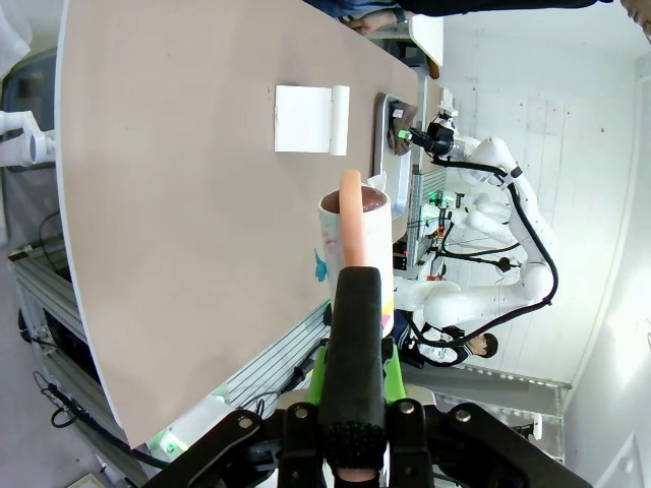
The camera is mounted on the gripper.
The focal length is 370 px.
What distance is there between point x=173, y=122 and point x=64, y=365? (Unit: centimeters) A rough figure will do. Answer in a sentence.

The distance is about 81 centimeters.

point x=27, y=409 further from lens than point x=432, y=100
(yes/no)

No.

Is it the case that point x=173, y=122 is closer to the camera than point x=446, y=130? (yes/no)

Yes.

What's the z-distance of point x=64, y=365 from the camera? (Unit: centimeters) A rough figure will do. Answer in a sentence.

It's about 78 centimeters away.

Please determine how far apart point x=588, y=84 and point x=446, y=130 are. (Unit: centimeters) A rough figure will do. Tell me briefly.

About 309 centimeters.

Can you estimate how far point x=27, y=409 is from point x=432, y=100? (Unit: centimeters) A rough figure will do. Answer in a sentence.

It's about 257 centimeters.

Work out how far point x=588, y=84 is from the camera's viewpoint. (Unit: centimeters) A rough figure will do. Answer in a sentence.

I'd say 273 centimeters.

